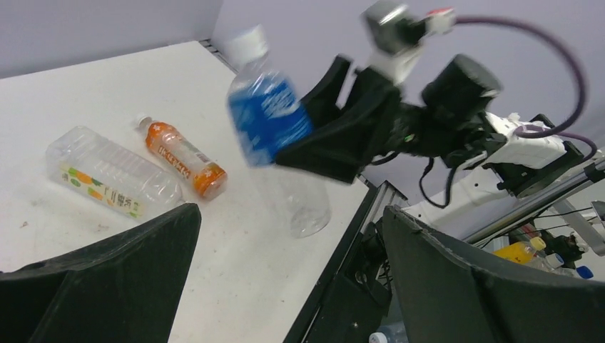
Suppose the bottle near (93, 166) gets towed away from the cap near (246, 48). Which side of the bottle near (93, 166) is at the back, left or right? Right
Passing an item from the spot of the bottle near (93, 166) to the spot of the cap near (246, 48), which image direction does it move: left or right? Right
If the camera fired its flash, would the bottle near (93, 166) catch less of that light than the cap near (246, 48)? Yes
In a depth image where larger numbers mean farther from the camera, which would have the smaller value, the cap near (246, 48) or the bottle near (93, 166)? The cap
